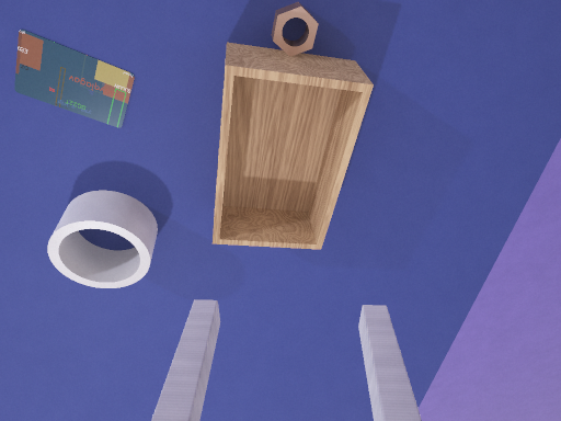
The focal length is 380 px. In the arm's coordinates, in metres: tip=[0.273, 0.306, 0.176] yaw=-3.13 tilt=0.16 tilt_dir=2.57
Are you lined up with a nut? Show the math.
Nut: at (300, 42)
Going straight down, the gripper lands at: (253, 44)
Error right in the image: about 0.038 m
Error up in the image: about 0.004 m
Image right, in the arm's axes = (cos(yaw), sin(yaw)) = (cos(-3.13), sin(-3.13)) = (-1.000, -0.012)
Image up, in the arm's axes = (-sin(yaw), cos(yaw)) = (0.012, -1.000)
Move = error right * image right + error up * image up = 0.038 * (-1.000, -0.012) + 0.004 * (0.012, -1.000) = (-0.038, -0.004) m
Target = tip + move = (0.273, 0.306) + (-0.038, -0.004) = (0.235, 0.302) m
Length of the move = sqrt((-0.038)^2 + (-0.004)^2) = 0.038 m
Lined up (within 0.02 m)? 0.038 >= 0.02, so no
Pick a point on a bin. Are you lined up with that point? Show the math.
Bin: at (284, 145)
Going straight down, the gripper lands at: (253, 44)
Error right in the image: about 0.026 m
Error up in the image: about -0.093 m
Image right, in the arm's axes = (cos(yaw), sin(yaw)) = (cos(-3.13), sin(-3.13)) = (-1.000, -0.012)
Image up, in the arm's axes = (-sin(yaw), cos(yaw)) = (0.012, -1.000)
Move = error right * image right + error up * image up = 0.026 * (-1.000, -0.012) + (-0.093) * (0.012, -1.000) = (-0.027, 0.093) m
Target = tip + move = (0.273, 0.306) + (-0.027, 0.093) = (0.246, 0.399) m
Length of the move = sqrt((-0.027)^2 + 0.093^2) = 0.097 m
Lined up (within 0.02 m)? 0.097 >= 0.02, so no
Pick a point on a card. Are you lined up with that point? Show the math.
Card: at (71, 79)
Going straight down, the gripper lands at: (253, 44)
Error right in the image: about -0.151 m
Error up in the image: about -0.024 m
Image right, in the arm's axes = (cos(yaw), sin(yaw)) = (cos(-3.13), sin(-3.13)) = (-1.000, -0.012)
Image up, in the arm's axes = (-sin(yaw), cos(yaw)) = (0.012, -1.000)
Move = error right * image right + error up * image up = -0.151 * (-1.000, -0.012) + (-0.024) * (0.012, -1.000) = (0.151, 0.026) m
Target = tip + move = (0.273, 0.306) + (0.151, 0.026) = (0.424, 0.332) m
Length of the move = sqrt(0.151^2 + 0.026^2) = 0.153 m
Lined up (within 0.02 m)? 0.153 >= 0.02, so no
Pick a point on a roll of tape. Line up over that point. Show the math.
Roll of tape: at (98, 259)
Going straight down, the gripper lands at: (253, 44)
Error right in the image: about -0.182 m
Error up in the image: about -0.218 m
Image right, in the arm's axes = (cos(yaw), sin(yaw)) = (cos(-3.13), sin(-3.13)) = (-1.000, -0.012)
Image up, in the arm's axes = (-sin(yaw), cos(yaw)) = (0.012, -1.000)
Move = error right * image right + error up * image up = -0.182 * (-1.000, -0.012) + (-0.218) * (0.012, -1.000) = (0.179, 0.220) m
Target = tip + move = (0.273, 0.306) + (0.179, 0.220) = (0.452, 0.526) m
Length of the move = sqrt(0.179^2 + 0.220^2) = 0.284 m
Already lined up (within 0.02 m)? 0.284 >= 0.02, so no
